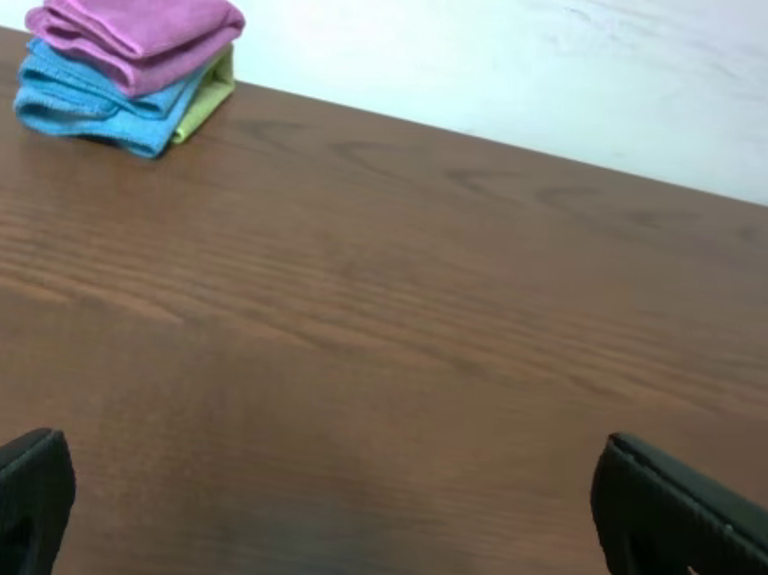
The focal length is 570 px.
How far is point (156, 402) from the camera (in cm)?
27.7
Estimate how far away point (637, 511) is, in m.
0.08
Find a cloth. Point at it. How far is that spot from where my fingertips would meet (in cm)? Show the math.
Where the fingertips would meet: at (323, 462), depth ≈ 9.5 cm
Cloth: at (81, 109), depth ≈ 42.0 cm
Ahead = object depth − fingertip depth = 42.0 − 9.5 = 32.5 cm
Right of the fingertips ≈ -18.2 cm
Down from the fingertips ≈ -14.6 cm
Distance = √(ahead² + right² + down²) = √(32.5² + (-18.2)² + (-14.6)²) = 40.0 cm
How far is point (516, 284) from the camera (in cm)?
42.6
